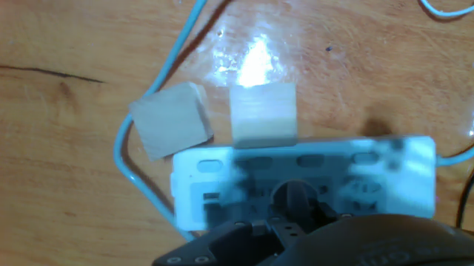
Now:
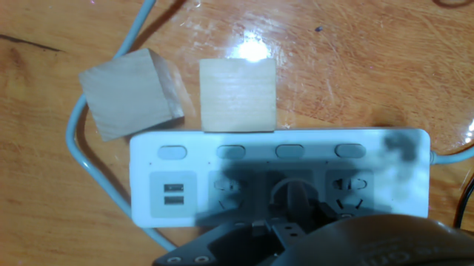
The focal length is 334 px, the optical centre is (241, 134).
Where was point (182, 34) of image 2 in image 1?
[209, 61]
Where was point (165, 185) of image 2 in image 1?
[204, 194]
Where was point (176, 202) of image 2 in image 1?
[214, 208]
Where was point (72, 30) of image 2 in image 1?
[113, 63]
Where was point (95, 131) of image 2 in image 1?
[137, 149]
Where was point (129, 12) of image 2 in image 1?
[161, 44]
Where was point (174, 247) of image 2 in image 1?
hidden
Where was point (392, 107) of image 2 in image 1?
[398, 114]
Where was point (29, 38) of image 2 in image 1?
[75, 72]
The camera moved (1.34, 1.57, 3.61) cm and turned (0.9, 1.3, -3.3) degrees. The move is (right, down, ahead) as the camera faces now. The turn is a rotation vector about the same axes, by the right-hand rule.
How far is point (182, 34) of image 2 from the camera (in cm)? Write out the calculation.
Same point in image 1: (209, 61)
Lens distortion: small
With the camera's turn undone = (209, 61) rotated by (-0.9, -1.3, 3.3) degrees = (206, 64)
Shift in y = 64 - 34 = 30 px
Pixels from centre = 64 - 134 = -70 px
Depth = (focal length * move down - pixels from centre * move ahead) / shift = (334 * 1.57 - (-70) * 3.61) / 30 = (524.38 - (-252.7)) / 30 = 777.08 / 30 = 25.9 cm
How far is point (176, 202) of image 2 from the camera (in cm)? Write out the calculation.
Same point in image 1: (214, 208)
Lens distortion: small
With the camera's turn undone = (214, 208) rotated by (-0.9, -1.3, 3.3) degrees = (202, 212)
Shift in x = 202 - 176 = 26 px
Pixels from centre = 202 - 241 = -39 px
Depth = (focal length * move right - pixels from centre * move ahead) / shift = (334 * 1.34 - (-39) * 3.61) / 26 = (447.56 - (-140.79)) / 26 = 588.35 / 26 = 22.6 cm
